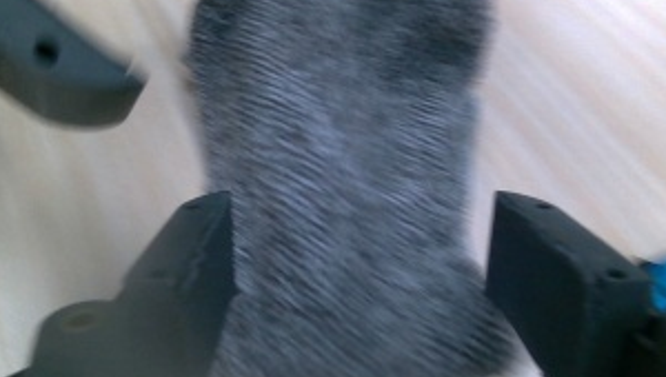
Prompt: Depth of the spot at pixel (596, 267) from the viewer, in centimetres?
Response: 6.8 cm

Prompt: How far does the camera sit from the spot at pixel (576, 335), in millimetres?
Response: 69 mm

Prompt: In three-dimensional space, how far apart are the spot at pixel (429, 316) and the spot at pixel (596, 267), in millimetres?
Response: 44 mm

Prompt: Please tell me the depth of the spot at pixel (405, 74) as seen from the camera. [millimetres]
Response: 148 mm

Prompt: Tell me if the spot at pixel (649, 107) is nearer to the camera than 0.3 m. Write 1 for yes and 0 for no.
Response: 1

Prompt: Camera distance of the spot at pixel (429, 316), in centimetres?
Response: 10.5 cm

